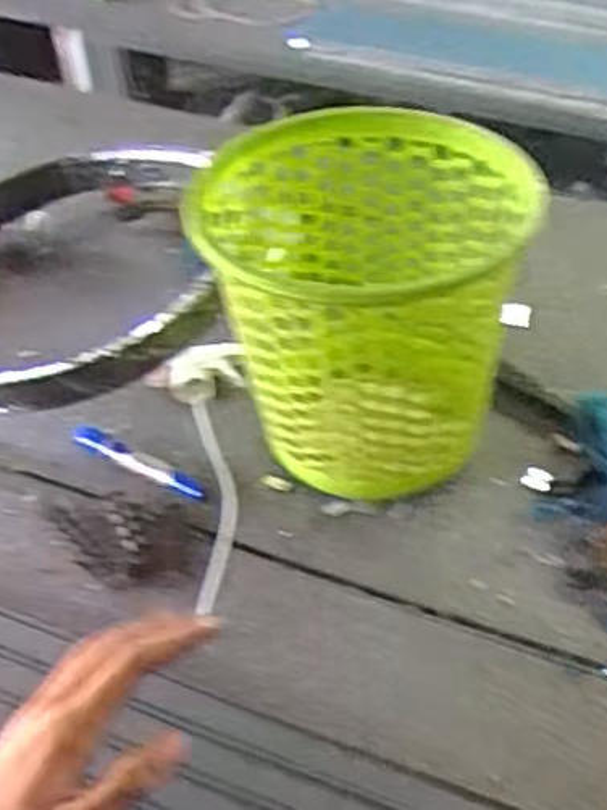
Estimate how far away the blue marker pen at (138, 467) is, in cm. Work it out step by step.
Edges: (74, 429), (204, 496)
Actual size across the view ≈ 12.0 cm
Apparent size = √((204 − 74)² + (496 − 429)²) = 146 px
Focal length ≈ 970 px
Distance from the camera = focal length × actual size ÷ apparent size = 970 × 12.0 ÷ 146 = 79.7 cm
